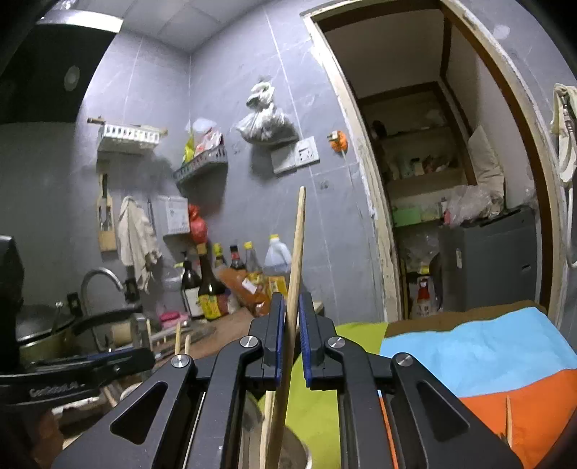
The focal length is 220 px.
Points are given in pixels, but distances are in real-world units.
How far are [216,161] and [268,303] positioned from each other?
1.887 feet

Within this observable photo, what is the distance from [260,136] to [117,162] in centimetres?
58.0

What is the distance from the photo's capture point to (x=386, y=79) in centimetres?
147.6

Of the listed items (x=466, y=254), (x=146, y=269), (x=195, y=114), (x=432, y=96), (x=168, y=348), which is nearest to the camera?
(x=168, y=348)

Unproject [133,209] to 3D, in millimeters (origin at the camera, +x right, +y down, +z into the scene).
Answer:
(-572, -119, 685)

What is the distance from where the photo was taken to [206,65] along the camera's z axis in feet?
2.992

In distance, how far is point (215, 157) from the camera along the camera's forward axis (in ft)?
2.648

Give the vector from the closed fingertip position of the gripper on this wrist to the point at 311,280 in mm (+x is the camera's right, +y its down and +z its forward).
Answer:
(84, 99, 615)

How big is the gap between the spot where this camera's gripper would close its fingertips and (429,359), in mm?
281

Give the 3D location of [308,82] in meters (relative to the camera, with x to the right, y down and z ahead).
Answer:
(0.082, -0.581, 0.662)

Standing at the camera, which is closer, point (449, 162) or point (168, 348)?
point (168, 348)

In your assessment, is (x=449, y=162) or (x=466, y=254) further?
(x=449, y=162)

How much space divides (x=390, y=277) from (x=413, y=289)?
3.903 feet

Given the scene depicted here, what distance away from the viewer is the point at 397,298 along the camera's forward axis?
623 millimetres

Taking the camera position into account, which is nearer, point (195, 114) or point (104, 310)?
point (104, 310)

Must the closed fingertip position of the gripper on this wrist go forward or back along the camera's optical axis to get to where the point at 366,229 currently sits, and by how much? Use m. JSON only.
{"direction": "forward", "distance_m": 0.515}

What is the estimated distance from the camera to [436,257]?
1314 millimetres

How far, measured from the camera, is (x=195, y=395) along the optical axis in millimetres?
61

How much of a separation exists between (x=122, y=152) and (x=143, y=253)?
428 mm

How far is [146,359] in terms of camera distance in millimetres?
127

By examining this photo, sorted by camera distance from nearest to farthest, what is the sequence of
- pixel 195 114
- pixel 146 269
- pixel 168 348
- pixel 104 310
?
pixel 168 348
pixel 104 310
pixel 146 269
pixel 195 114

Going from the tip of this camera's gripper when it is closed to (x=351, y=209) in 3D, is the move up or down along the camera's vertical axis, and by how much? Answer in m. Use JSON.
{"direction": "up", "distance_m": 0.133}

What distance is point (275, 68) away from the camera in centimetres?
71.3

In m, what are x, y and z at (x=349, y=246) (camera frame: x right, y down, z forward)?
(0.197, 0.019, 0.673)

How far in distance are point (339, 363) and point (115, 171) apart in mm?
936

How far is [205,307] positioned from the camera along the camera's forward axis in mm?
701

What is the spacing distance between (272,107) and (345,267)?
23.44 inches
